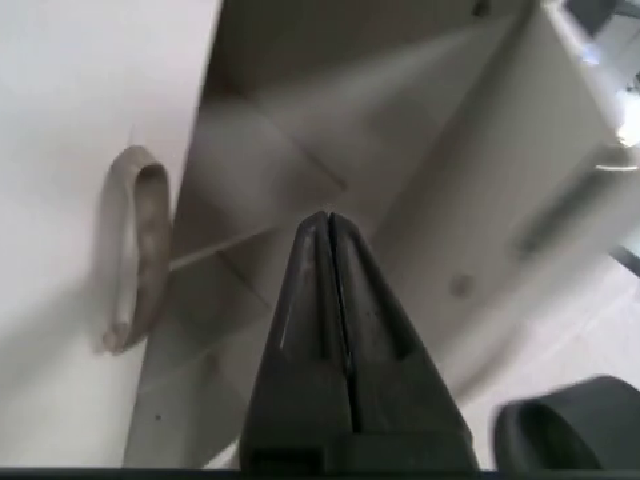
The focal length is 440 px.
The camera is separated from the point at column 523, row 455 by 26.4 cm.
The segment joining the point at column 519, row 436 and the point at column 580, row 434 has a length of 3.4 cm.
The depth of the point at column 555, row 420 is 27.7 cm.
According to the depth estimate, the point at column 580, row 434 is 26.5 cm from the camera.
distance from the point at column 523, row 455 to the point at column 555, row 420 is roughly 3.3 cm
